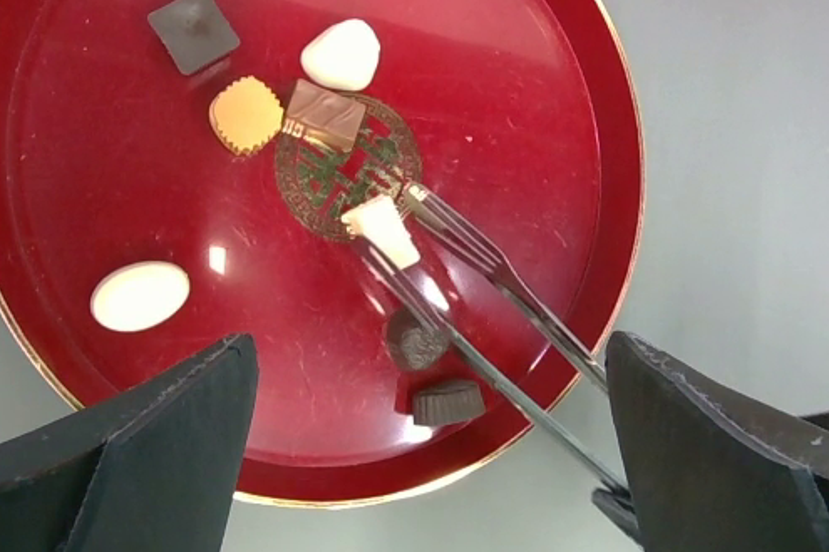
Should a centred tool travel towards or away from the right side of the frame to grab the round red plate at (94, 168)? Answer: Away from
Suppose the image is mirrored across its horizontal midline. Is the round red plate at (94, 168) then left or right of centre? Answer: Left
